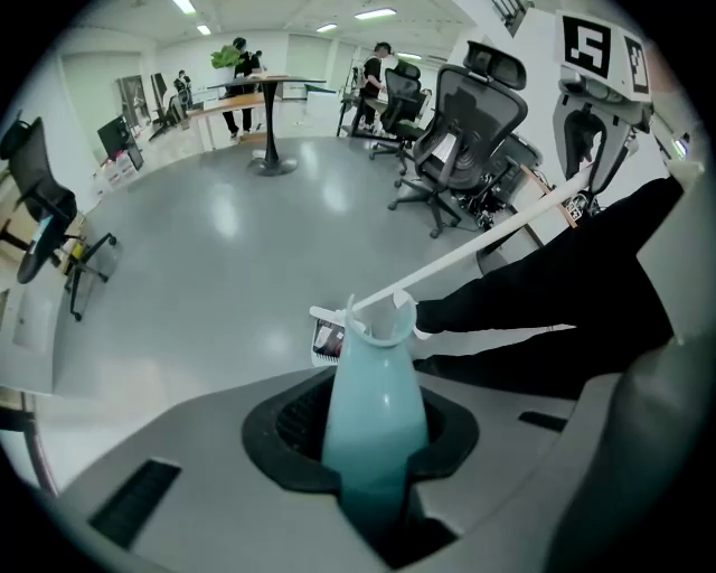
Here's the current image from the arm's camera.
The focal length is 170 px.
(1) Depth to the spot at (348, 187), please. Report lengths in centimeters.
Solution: Roughly 127.2cm
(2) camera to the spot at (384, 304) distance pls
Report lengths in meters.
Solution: Roughly 0.845m
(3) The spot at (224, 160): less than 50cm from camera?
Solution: No
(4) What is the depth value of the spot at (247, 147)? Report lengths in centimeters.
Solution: Roughly 135.4cm
